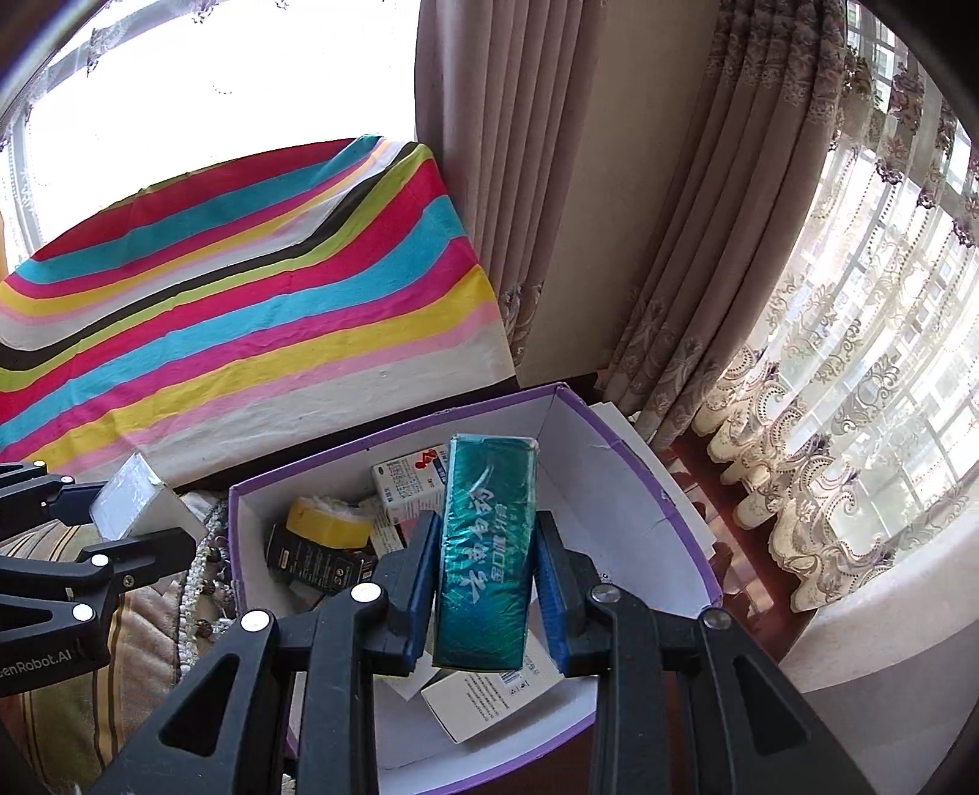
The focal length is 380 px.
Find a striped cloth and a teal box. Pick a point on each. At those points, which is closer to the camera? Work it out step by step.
Striped cloth: pixel (249, 307), depth: about 37.4 cm
Teal box: pixel (491, 492), depth: about 10.6 cm
Comparison: 10.6 < 37.4
Closer: teal box
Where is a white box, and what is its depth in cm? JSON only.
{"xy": [610, 506], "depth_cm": 32.6}
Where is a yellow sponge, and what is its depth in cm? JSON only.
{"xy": [331, 523], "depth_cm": 26.4}
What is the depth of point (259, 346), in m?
0.333
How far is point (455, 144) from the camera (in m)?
0.401
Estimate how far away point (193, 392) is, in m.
0.284
